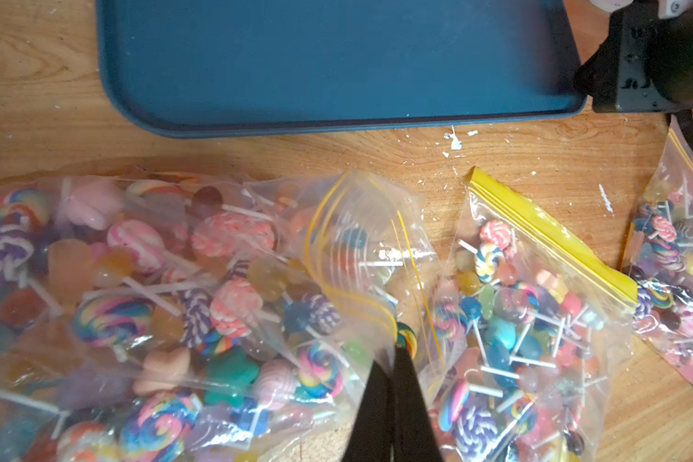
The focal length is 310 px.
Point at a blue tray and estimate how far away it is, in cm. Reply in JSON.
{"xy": [272, 26], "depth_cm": 21.4}
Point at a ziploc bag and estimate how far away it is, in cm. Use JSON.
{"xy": [689, 263], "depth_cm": 29.1}
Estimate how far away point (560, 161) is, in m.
0.294
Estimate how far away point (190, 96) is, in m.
0.186
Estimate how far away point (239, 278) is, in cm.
15.6
